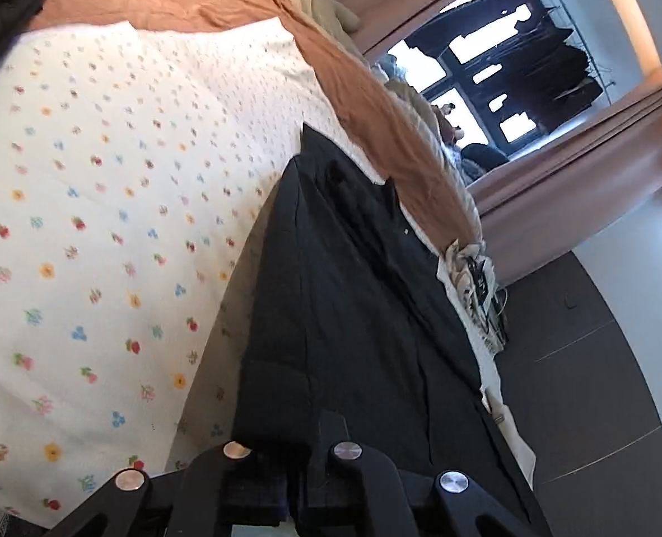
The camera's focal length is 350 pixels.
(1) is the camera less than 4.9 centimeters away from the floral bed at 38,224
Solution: nope
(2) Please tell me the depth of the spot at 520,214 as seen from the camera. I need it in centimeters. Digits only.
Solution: 177.5
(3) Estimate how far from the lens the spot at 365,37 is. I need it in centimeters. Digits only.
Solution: 134.3
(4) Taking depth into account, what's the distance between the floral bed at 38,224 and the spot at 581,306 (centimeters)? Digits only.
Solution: 233.3
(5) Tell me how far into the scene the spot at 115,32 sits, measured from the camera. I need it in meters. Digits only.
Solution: 0.253
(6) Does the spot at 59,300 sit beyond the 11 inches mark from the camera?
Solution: nope
